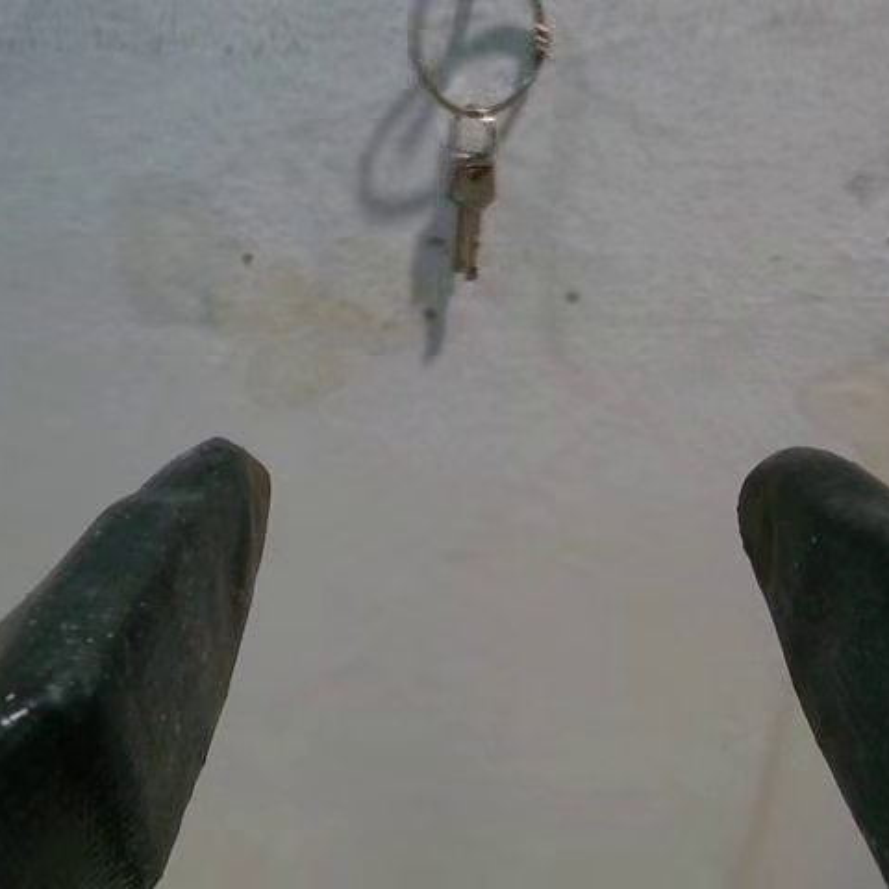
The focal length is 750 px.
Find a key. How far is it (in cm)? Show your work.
Position in the image: (471, 184)
Edge pixels: (458, 273), (478, 154)
Size in the image = √((478 - 458)² + (273 - 154)²) = 121 px
Real size ≈ 3.3 cm
Distance = focal length × real size / size in the image = 750 × 3.3 / 121 = 20.5 cm
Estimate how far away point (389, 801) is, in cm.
34.7
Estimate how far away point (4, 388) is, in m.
0.245
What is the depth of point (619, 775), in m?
0.325
